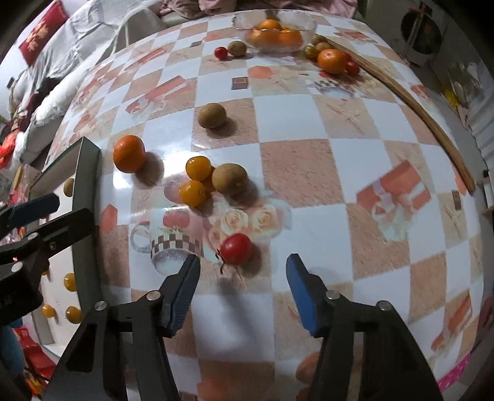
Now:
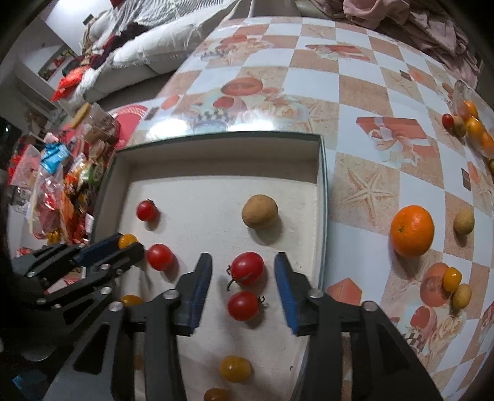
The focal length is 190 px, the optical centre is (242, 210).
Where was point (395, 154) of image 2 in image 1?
[146, 112]
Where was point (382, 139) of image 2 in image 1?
[138, 109]
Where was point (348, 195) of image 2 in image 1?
[110, 157]
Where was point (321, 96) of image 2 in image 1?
[113, 105]
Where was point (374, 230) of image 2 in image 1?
hidden
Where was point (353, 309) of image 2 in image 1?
on the gripper
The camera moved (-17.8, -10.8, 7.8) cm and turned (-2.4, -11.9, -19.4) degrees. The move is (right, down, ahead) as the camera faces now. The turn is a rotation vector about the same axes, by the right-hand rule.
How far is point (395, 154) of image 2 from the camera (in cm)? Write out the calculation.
Match in image 1: (146, 112)
Lens distortion: too large to triangulate
Depth by eye: about 13.1 cm
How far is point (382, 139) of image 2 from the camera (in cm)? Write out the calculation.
Match in image 1: (138, 109)
Lens distortion: too large to triangulate
Depth by eye: about 13.8 cm
